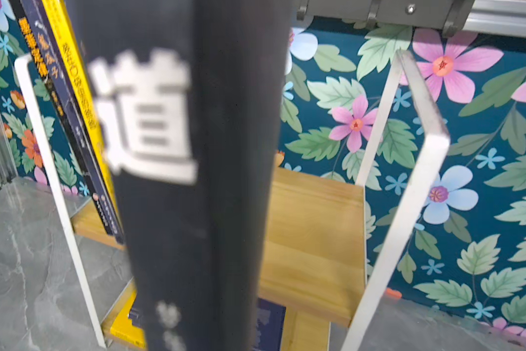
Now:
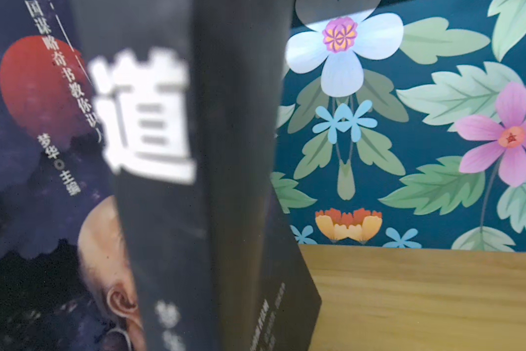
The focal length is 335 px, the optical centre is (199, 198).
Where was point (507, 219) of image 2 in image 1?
[343, 171]
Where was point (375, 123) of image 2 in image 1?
[290, 98]
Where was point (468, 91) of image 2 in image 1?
[339, 93]
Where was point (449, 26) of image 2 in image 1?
[337, 54]
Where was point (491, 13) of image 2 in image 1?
[358, 54]
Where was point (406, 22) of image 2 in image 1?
[318, 44]
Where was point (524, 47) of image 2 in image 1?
[369, 78]
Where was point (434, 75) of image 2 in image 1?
[325, 79]
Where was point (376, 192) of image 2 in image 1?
[282, 140]
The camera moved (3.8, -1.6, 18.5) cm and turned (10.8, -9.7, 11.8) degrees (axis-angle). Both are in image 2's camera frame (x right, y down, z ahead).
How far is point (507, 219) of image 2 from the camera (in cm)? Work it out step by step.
Match in image 1: (343, 171)
Lens distortion: small
Corrected for the turn = (343, 171) rotated by (-10.8, 9.7, -11.8) degrees = (412, 197)
Disparity in x = 412 − 507 = -95 px
Pixels from centre = 412 − 199 = 213 px
Depth = (focal length × move right − pixels from centre × move ahead) ÷ disparity = (335 × 3.8 − 213 × 18.5) ÷ (-95) = (1273 − 3940.5) ÷ (-95) = -2667.5 ÷ (-95) = 28.1 cm
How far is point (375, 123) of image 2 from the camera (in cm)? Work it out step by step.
Match in image 1: (290, 98)
Lens distortion: small, but non-square pixels can throw off triangulation
Depth by eye ≈ 29.2 cm
